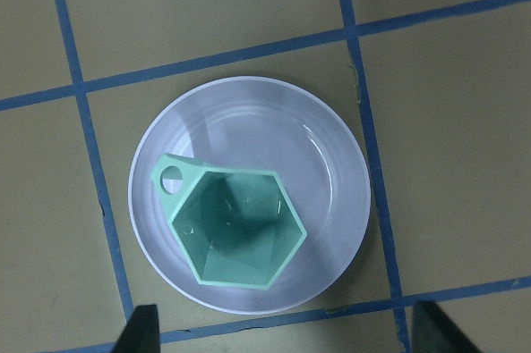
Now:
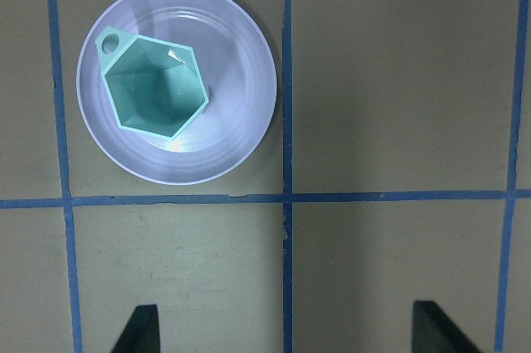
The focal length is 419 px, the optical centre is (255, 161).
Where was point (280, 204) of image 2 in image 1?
[390, 311]
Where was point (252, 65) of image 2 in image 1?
[331, 155]
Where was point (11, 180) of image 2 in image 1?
[70, 327]
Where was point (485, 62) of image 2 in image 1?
out of view
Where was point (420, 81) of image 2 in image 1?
out of view
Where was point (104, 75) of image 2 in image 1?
[168, 221]
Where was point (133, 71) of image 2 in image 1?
[196, 195]
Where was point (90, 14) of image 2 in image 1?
[132, 127]
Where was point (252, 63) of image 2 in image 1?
[331, 153]
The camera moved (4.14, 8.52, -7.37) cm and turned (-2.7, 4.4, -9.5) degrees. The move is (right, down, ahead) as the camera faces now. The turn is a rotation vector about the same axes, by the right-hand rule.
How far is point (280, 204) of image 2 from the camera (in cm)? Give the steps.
Match in image 1: (390, 311)
Lens distortion: small
Without the rotation = (390, 311) rotated by (2.7, -4.4, 9.5) degrees = (330, 303)
Parallax in y = 303 - 204 = 99 px
Pixels from centre = 303 - 161 = 142 px
Depth = (focal length · move down - pixels from centre · move ahead) / parallax = (419 · 8.52 - 142 · (-7.37)) / 99 = (3569.88 - (-1046.54)) / 99 = 4616.42 / 99 = 46.6 cm
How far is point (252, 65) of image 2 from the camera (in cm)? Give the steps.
Match in image 1: (331, 155)
Lens distortion: small
Without the rotation = (331, 155) rotated by (2.7, -4.4, 9.5) degrees = (300, 145)
Parallax in y = 145 - 65 = 80 px
Pixels from centre = 145 - 161 = -16 px
Depth = (focal length · move down - pixels from centre · move ahead) / parallax = (419 · 8.52 - (-16) · (-7.37)) / 80 = (3569.88 - 117.92) / 80 = 3451.96 / 80 = 43.1 cm
